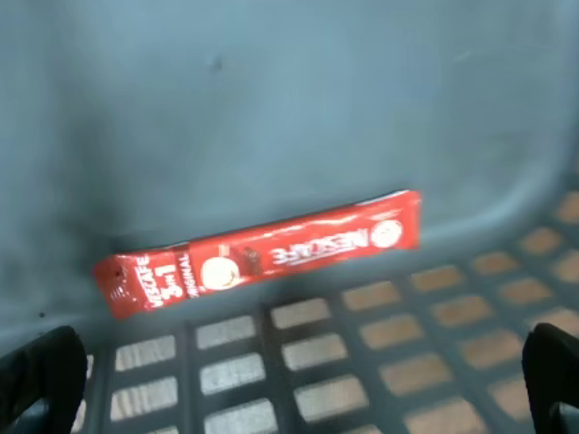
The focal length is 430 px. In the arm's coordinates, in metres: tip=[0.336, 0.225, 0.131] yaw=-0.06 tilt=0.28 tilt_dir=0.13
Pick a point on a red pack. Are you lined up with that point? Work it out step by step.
Red pack: at (152, 277)
Where the gripper would land: (238, 177)
Gap right in the picture ≈ -0.043 m
Gap up in the picture ≈ -0.042 m
Picture right, in the arm's axes = (cos(yaw), sin(yaw)) = (cos(-0.06), sin(-0.06)) = (0.998, -0.060)
Picture up, in the arm's axes = (-sin(yaw), cos(yaw)) = (0.060, 0.998)
Move = gap right × picture right + gap up × picture up = -0.043 × (0.998, -0.060) + (-0.042) × (0.060, 0.998) = (-0.045, -0.039) m
Target = tip + move = (0.336, 0.225) + (-0.045, -0.039) = (0.291, 0.186) m
Distance to move = √((-0.045)² + (-0.039)²) = 0.060 m
Lined up (within 0.02 m)? 0.060 ≥ 0.02, so no
